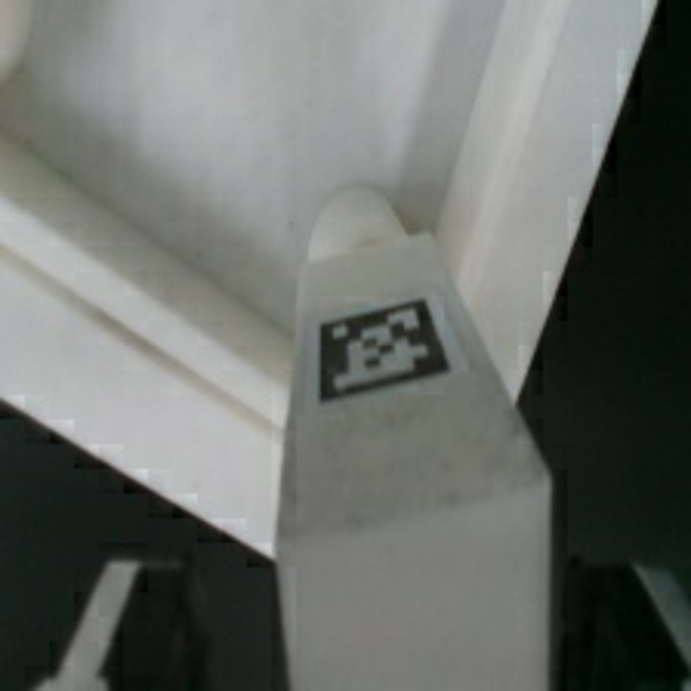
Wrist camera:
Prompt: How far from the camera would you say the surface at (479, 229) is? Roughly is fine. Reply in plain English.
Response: Close to 5 inches.

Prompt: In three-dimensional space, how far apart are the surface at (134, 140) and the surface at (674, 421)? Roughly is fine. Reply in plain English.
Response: 8 inches

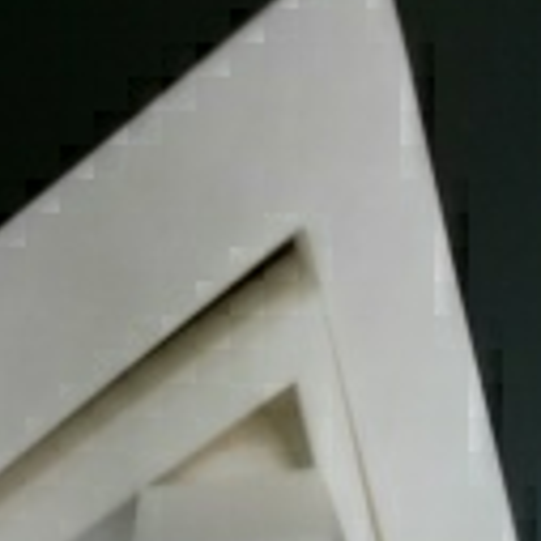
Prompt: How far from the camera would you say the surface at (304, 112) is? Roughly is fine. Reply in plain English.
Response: Close to 4 inches.

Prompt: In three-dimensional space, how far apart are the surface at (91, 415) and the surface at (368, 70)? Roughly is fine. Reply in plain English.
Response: 2 inches

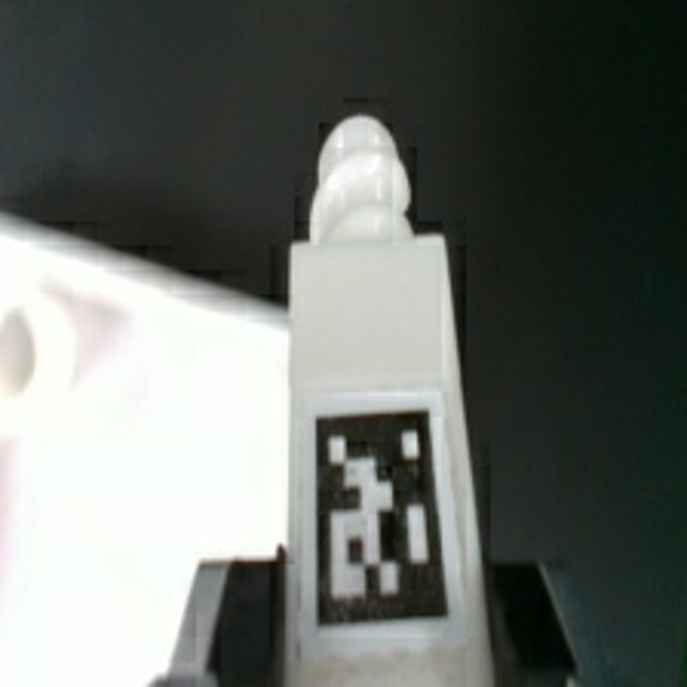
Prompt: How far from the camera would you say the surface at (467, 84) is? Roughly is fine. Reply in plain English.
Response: Close to 9 inches.

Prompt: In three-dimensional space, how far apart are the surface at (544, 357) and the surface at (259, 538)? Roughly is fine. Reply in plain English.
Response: 6 inches

